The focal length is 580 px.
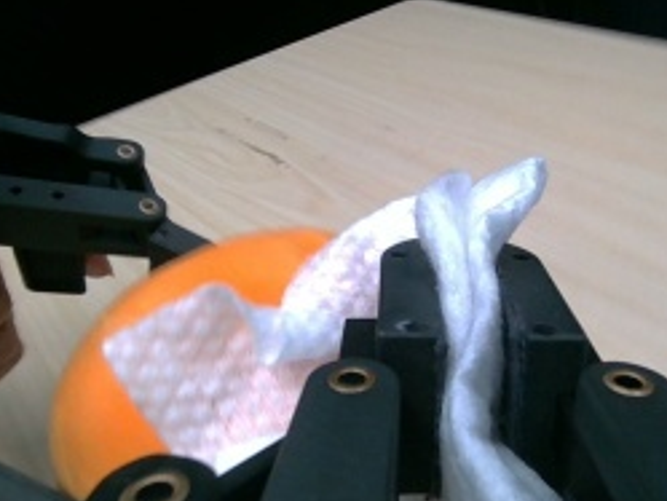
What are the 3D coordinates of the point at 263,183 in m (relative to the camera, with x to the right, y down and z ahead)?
(-0.045, -0.045, 0.397)

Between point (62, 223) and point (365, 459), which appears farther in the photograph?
point (62, 223)

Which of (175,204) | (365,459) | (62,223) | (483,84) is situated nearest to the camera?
(365,459)

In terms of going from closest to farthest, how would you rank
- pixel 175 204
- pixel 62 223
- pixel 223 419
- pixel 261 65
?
pixel 223 419, pixel 62 223, pixel 175 204, pixel 261 65

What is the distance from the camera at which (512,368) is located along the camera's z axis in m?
0.076

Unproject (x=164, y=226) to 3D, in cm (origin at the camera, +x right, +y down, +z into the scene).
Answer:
(-4.8, -0.7, 17.3)

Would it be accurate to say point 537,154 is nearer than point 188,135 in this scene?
Yes

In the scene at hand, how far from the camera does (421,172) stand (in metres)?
0.376

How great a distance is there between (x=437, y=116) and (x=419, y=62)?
0.369 feet

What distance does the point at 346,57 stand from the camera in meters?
0.562

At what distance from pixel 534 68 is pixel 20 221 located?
1.416 feet

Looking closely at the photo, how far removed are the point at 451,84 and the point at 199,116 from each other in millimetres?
213

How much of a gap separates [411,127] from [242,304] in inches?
13.19

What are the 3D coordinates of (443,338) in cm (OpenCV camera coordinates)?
(1.5, 1.2, 7.8)

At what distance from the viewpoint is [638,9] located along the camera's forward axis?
1.555 meters

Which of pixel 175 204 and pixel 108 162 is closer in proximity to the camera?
pixel 108 162

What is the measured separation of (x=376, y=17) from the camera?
2.138 feet

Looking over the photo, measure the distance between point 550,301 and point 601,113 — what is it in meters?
0.374

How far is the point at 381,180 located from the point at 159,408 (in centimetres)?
28.5

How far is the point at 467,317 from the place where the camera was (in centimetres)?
8.4

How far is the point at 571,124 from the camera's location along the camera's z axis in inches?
15.55

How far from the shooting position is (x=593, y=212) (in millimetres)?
315

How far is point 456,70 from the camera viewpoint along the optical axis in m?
0.498
